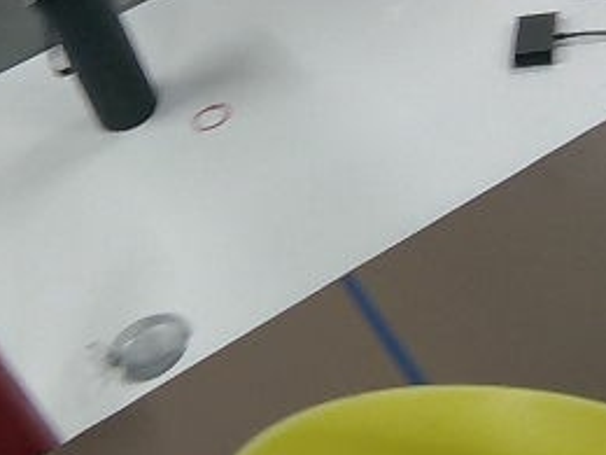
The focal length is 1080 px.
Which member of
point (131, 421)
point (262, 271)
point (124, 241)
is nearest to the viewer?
point (131, 421)

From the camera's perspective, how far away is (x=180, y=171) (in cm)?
106.8

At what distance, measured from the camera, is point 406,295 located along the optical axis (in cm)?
75.4

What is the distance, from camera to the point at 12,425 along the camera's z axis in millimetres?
735

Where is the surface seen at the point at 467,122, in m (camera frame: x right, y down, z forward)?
(0.153, -0.097, 0.996)

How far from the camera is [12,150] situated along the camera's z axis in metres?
1.177

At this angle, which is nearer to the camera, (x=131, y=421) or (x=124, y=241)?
(x=131, y=421)

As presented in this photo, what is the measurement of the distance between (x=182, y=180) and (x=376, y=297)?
0.354m

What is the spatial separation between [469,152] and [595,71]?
0.489 ft

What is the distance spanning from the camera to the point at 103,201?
107.3 centimetres

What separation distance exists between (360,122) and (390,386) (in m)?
0.391

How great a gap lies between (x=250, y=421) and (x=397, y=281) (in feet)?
0.453

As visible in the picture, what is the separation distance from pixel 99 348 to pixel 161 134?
266 millimetres

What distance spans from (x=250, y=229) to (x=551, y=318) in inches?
14.05

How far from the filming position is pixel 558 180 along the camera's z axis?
78.2 centimetres

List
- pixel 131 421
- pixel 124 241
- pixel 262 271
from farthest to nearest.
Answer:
1. pixel 124 241
2. pixel 262 271
3. pixel 131 421

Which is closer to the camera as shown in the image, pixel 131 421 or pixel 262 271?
pixel 131 421

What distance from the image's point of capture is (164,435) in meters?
0.738

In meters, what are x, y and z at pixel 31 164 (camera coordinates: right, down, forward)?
(-0.280, -0.067, 1.150)

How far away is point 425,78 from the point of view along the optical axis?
105.6 centimetres

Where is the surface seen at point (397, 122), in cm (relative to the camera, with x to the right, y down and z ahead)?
(9.0, -10.0, 102.5)

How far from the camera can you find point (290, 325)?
2.521 ft
